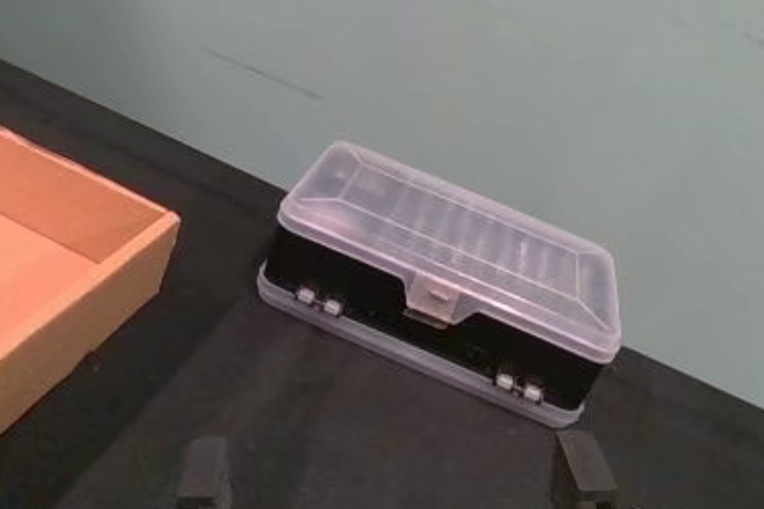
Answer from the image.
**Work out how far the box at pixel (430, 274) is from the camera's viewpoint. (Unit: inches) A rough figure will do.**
about 13 in

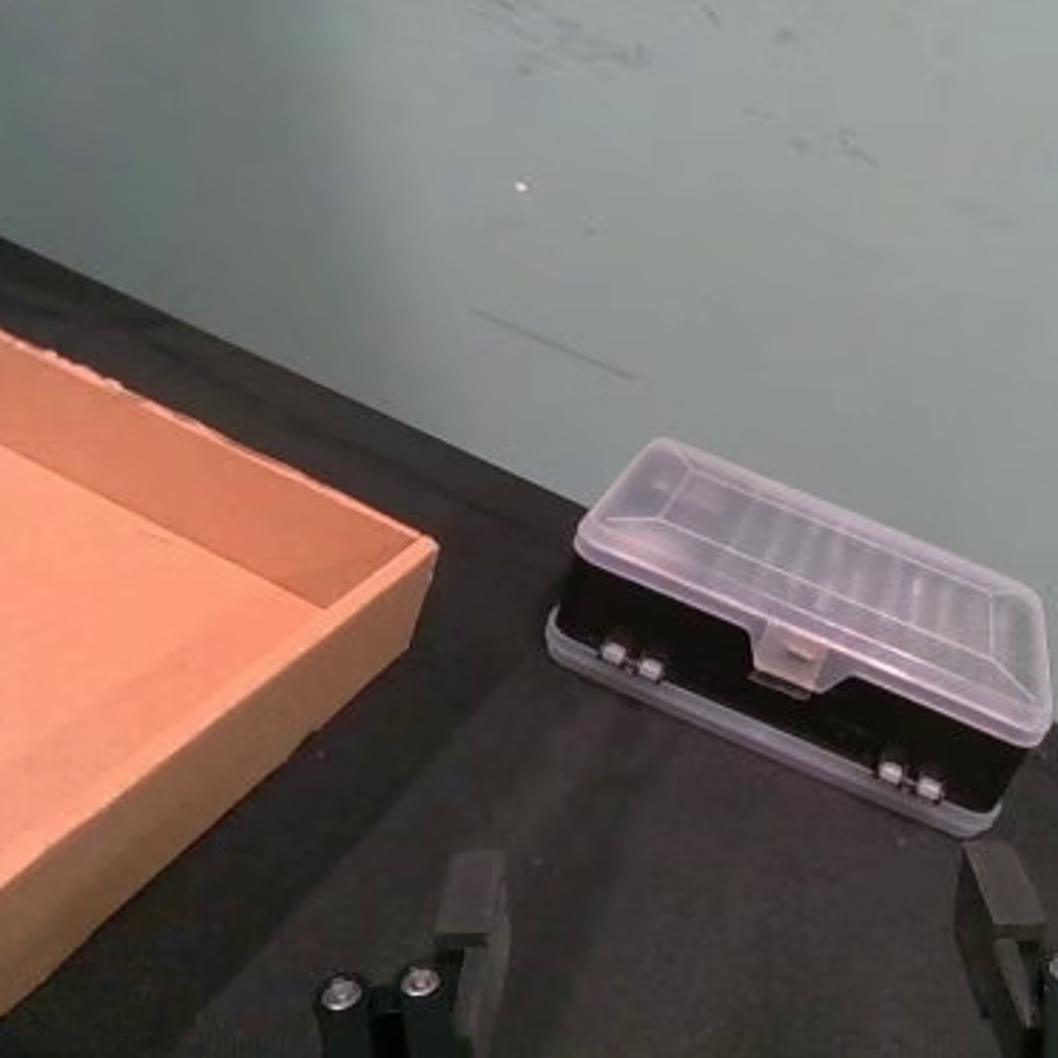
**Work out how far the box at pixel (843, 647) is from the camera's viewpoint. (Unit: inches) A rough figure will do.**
about 13 in

